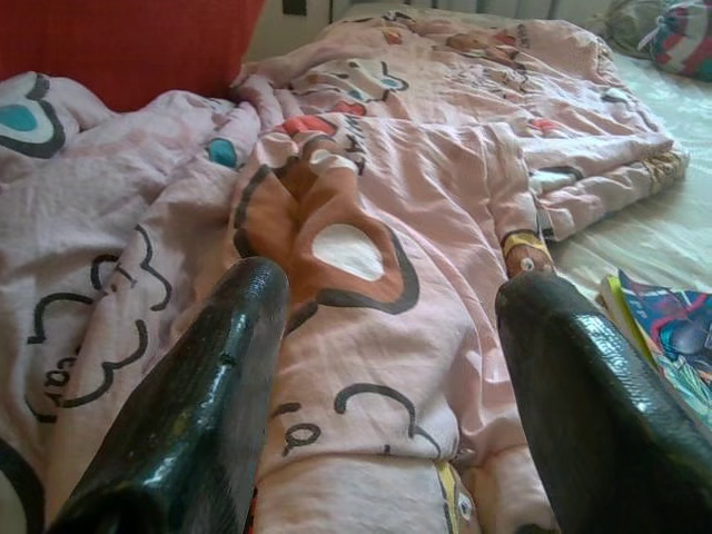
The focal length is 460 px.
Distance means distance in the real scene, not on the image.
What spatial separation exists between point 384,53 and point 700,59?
0.707m

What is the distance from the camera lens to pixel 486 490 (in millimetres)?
230

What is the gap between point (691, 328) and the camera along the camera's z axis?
1.194 feet

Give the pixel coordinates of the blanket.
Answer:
[367,188]

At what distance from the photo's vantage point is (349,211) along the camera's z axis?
26.7cm

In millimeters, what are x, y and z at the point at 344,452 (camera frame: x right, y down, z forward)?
(-4, 71, 169)

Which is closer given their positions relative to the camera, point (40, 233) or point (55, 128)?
point (40, 233)

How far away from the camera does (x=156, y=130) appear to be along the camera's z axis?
0.356 metres

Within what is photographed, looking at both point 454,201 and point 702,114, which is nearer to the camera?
point 454,201

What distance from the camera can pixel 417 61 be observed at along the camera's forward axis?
2.781 ft

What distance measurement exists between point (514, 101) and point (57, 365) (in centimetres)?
73.9

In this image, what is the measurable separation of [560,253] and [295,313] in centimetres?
31.8

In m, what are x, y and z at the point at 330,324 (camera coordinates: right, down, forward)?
(-0.012, 0.027, 0.211)

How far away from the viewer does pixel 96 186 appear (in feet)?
0.956

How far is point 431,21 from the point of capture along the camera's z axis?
41.50 inches

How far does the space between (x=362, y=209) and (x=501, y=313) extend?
0.179 meters

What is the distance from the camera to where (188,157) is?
13.53 inches

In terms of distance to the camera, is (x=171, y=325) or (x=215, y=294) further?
(x=171, y=325)
